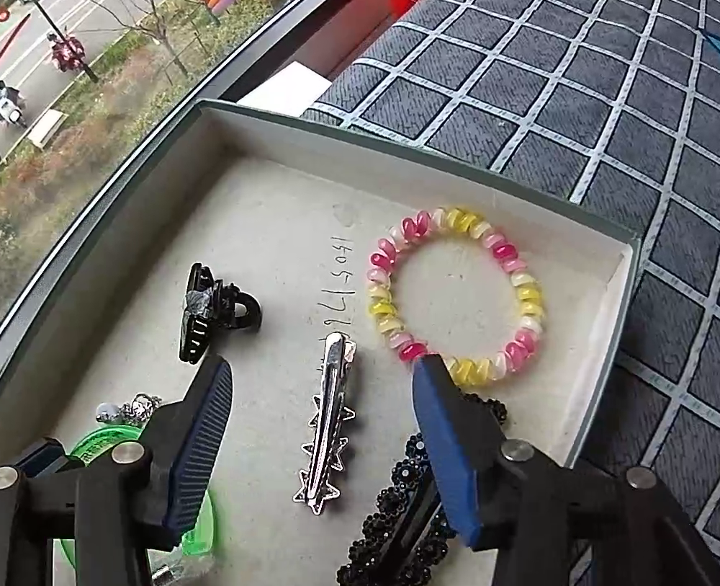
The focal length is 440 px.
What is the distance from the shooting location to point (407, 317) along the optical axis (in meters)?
0.17

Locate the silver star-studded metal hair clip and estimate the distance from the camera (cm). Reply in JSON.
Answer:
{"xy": [326, 424], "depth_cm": 14.9}

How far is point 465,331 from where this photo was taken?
16.1 cm

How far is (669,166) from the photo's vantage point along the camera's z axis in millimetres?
176

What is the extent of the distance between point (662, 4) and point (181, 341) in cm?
38.8

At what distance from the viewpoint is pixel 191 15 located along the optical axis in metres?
0.73

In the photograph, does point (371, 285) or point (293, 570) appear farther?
point (371, 285)

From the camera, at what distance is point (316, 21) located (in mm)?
931

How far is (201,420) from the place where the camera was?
0.09 meters

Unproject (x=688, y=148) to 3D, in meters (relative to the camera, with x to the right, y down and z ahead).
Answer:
(0.176, -0.070, 0.177)

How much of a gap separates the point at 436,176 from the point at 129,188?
14.0cm

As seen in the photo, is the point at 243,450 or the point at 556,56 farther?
the point at 556,56

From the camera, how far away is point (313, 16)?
92.1 cm

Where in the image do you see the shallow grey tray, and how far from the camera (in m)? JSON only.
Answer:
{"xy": [613, 312], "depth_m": 0.132}

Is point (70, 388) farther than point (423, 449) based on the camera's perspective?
Yes

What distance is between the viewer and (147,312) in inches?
7.53

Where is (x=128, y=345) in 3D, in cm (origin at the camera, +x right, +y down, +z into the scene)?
(-10.7, 2.6, 18.6)

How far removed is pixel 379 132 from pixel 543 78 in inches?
3.96

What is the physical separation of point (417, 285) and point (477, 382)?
4.5 cm
